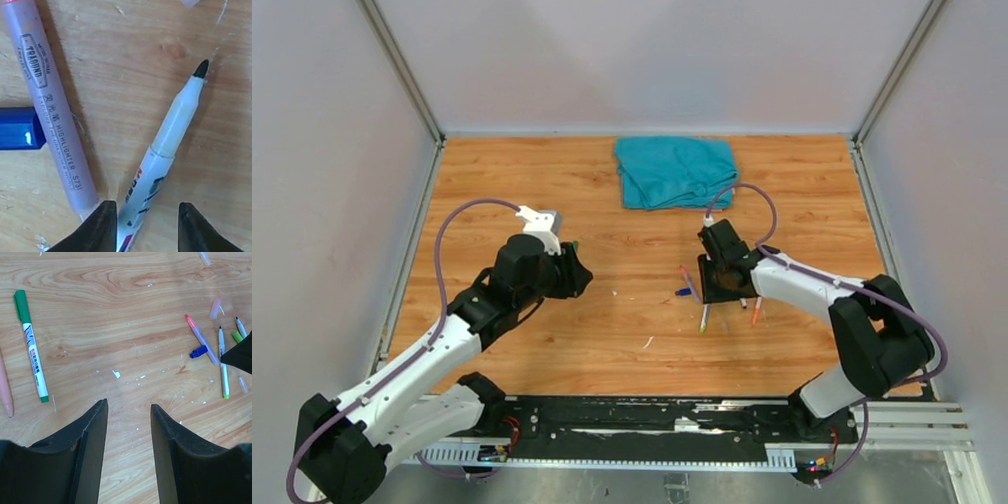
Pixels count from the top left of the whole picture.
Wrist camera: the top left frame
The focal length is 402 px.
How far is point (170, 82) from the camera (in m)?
0.136
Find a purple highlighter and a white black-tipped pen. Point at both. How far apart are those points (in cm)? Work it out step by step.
Purple highlighter: at (38, 78), depth ~ 12.9 cm
White black-tipped pen: at (172, 130), depth ~ 13.5 cm
Difference in the image plane ~ 4.6 cm
Depth difference = 13.5 - 12.9 = 0.6 cm
Straight-line distance = sqrt(difference in the image plane**2 + depth difference**2) = sqrt(4.6**2 + 0.6**2) = 4.6 cm
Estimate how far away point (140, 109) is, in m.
0.141
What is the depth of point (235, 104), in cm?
13.7
